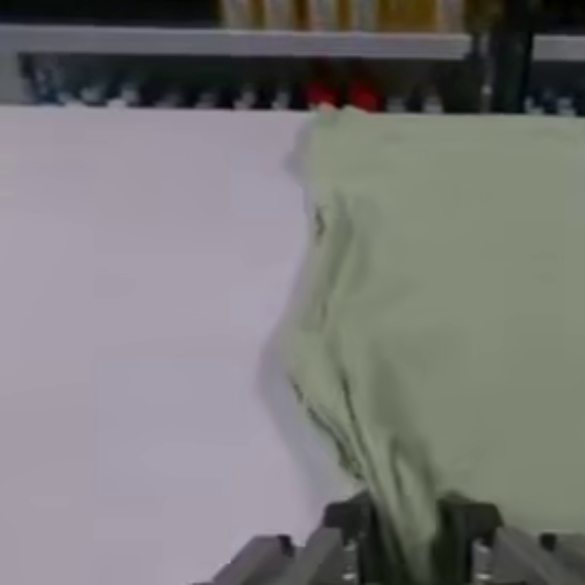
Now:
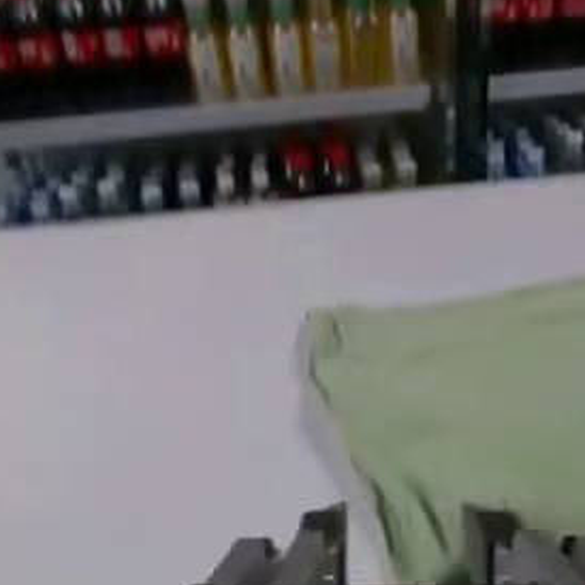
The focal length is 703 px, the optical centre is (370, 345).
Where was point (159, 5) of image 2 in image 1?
out of view
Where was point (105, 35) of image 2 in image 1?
out of view
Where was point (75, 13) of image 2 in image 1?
out of view
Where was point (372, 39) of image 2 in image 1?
out of view
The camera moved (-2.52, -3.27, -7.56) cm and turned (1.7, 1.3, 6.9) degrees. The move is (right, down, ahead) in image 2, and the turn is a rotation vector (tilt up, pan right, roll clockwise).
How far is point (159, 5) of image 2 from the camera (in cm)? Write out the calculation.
Match in image 1: out of view, so can't triangulate
Depth by eye ≈ 118.9 cm
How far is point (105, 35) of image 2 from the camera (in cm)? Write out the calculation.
Match in image 1: out of view, so can't triangulate
Depth by eye ≈ 119.3 cm
